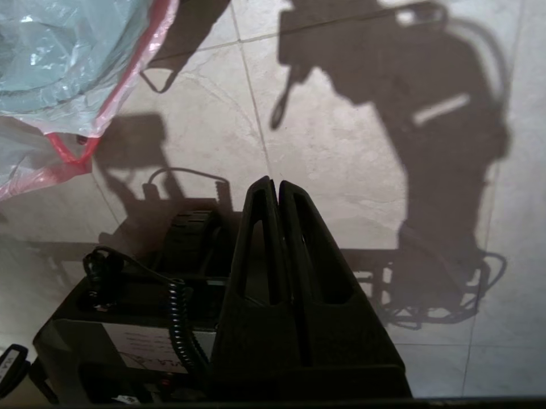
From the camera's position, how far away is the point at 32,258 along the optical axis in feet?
2.499

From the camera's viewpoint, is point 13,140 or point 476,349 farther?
point 476,349

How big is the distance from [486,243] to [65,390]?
2.213ft

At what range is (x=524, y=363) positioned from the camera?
0.719 m

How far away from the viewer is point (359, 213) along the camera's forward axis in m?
0.575

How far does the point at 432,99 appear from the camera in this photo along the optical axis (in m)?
0.461

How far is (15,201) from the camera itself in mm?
668

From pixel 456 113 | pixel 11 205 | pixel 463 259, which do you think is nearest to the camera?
pixel 456 113

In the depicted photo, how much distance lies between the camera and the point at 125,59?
9.35 inches

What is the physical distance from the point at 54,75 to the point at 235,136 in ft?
1.046

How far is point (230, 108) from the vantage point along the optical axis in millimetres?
504

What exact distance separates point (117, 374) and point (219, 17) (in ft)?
1.566

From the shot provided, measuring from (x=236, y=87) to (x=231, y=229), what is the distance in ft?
0.801

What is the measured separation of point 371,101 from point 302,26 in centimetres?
12.7

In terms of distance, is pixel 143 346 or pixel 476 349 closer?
pixel 143 346

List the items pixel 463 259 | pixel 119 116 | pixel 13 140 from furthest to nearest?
pixel 463 259
pixel 119 116
pixel 13 140

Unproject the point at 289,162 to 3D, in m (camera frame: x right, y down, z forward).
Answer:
(0.022, -0.062, 0.540)

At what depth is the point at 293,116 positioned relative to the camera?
49.9 cm

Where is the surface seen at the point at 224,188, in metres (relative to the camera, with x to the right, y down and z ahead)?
(-0.079, -0.026, 0.583)

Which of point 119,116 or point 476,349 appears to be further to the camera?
point 476,349

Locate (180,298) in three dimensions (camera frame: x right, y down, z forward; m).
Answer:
(-0.093, 0.094, 0.362)

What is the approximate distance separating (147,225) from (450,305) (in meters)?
0.559

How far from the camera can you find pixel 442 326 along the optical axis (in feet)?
2.276
